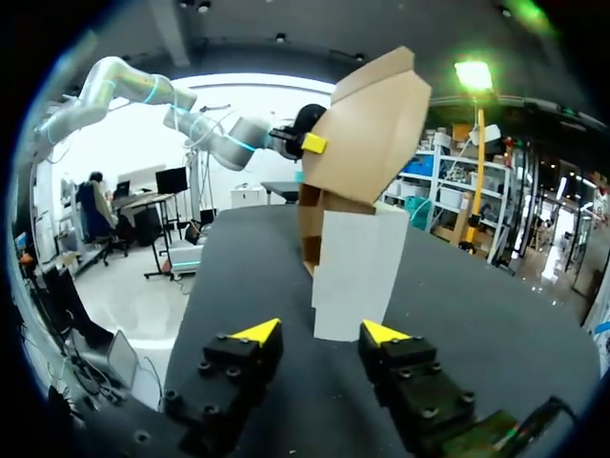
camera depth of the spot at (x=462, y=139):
1.93 m.
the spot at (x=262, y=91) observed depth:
2.46 m.
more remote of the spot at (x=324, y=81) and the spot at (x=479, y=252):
The spot at (x=324, y=81).
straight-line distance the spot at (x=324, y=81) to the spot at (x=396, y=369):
3.54 m.
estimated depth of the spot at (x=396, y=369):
0.06 m.
